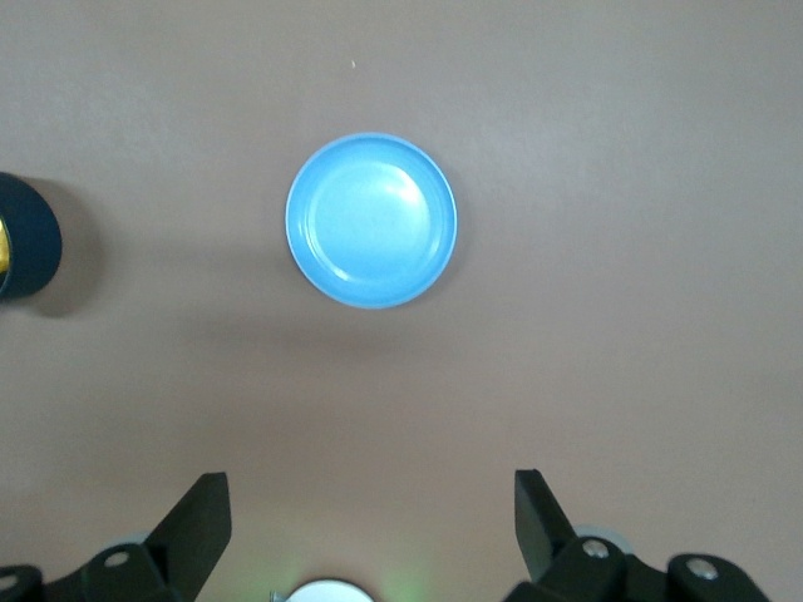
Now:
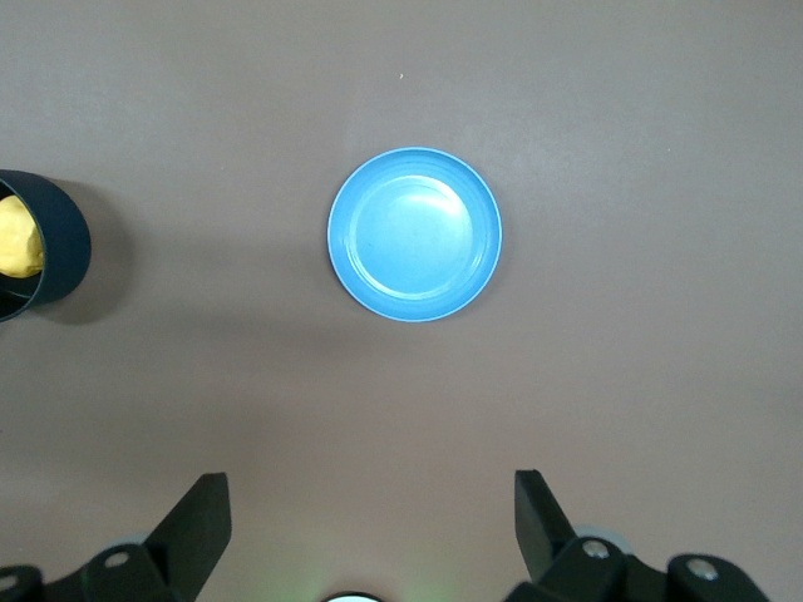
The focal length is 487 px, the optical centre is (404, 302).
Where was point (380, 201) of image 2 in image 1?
[338, 188]
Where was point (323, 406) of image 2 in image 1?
[290, 393]
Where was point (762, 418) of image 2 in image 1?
[732, 398]
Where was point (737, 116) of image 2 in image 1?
[692, 91]
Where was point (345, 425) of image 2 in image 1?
[313, 412]
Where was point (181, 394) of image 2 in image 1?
[154, 383]
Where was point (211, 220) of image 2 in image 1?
[175, 212]
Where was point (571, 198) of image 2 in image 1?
[527, 180]
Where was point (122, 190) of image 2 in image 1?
[89, 185]
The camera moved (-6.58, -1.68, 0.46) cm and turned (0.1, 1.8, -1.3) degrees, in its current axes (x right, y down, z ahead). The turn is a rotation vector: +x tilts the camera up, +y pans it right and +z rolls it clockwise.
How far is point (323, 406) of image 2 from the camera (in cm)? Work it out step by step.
In image 1: (290, 393)
Lens distortion: small
With the camera's turn undone = (290, 393) rotated by (-0.1, -1.8, 1.3) degrees = (272, 392)
Shift in x = 272 - 323 = -51 px
Pixels from centre = 272 - 404 = -132 px
Depth = (focal length × move right - pixels from centre × move ahead) / shift = (487 × (-6.58) - (-132) × 0.46) / (-51) = (-3204.46 - (-60.72)) / (-51) = -3143.74 / (-51) = 61.6 cm
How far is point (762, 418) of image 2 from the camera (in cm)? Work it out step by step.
In image 1: (732, 398)
Lens distortion: small
With the camera's turn undone = (732, 398) rotated by (-0.1, -1.8, 1.3) degrees = (708, 404)
Shift in x = 708 - 762 = -54 px
Pixels from centre = 708 - 404 = 304 px
Depth = (focal length × move right - pixels from centre × move ahead) / shift = (487 × (-6.58) - 304 × 0.46) / (-54) = (-3204.46 - 139.84) / (-54) = -3344.3 / (-54) = 61.9 cm
